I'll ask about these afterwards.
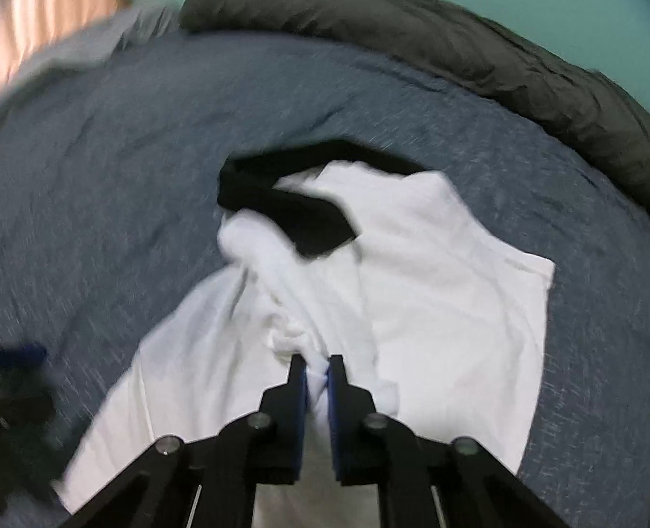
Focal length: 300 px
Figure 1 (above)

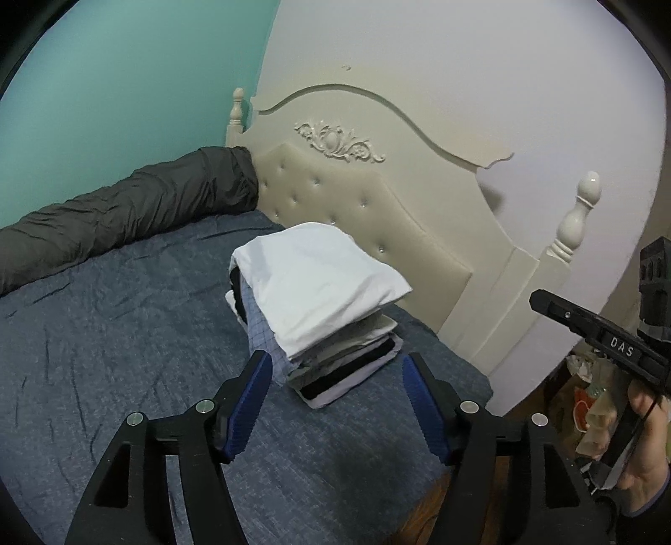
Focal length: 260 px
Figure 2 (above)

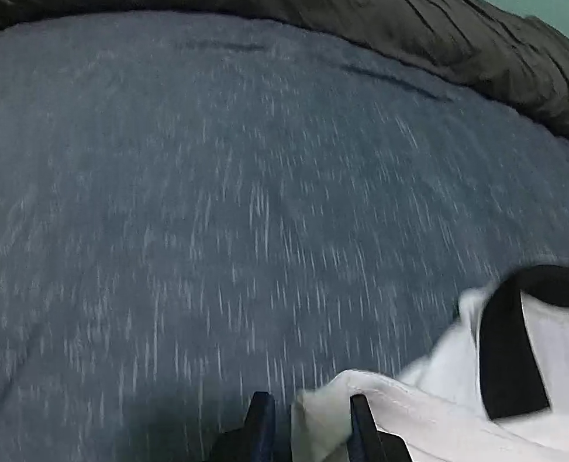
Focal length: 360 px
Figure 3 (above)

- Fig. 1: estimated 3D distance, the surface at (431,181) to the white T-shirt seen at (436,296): 9 centimetres.
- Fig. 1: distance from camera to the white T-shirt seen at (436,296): 17 centimetres.
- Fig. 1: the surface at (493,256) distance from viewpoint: 21 centimetres.
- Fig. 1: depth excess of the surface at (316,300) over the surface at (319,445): 4 centimetres.
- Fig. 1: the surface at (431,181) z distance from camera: 21 centimetres.
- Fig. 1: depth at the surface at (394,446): 7 centimetres.
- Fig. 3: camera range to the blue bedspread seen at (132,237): 19 centimetres.
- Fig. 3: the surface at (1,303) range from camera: 15 centimetres.
